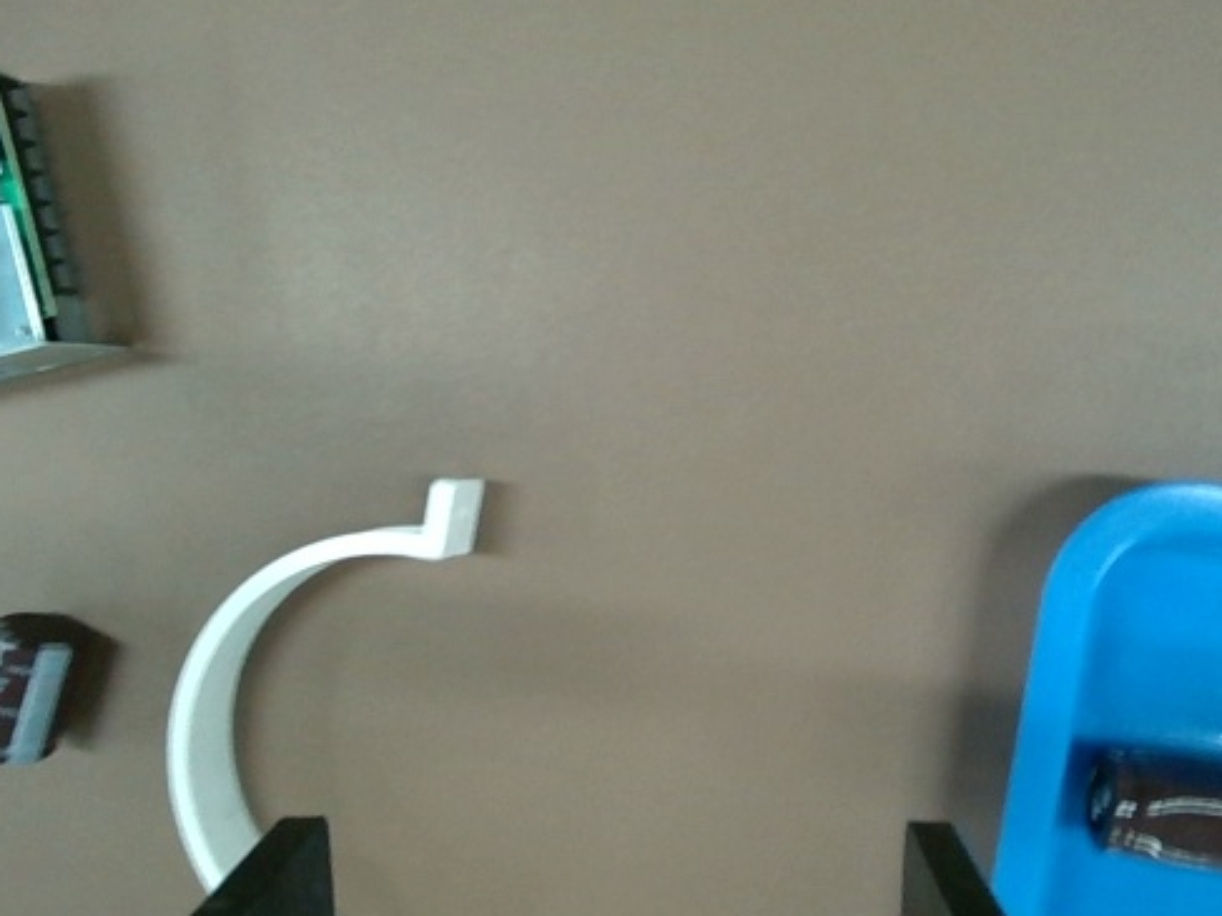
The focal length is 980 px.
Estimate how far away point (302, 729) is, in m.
0.344
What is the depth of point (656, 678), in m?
0.321
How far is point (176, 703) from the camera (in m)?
0.322
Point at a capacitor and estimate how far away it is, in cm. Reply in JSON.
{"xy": [43, 663], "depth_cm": 32.9}
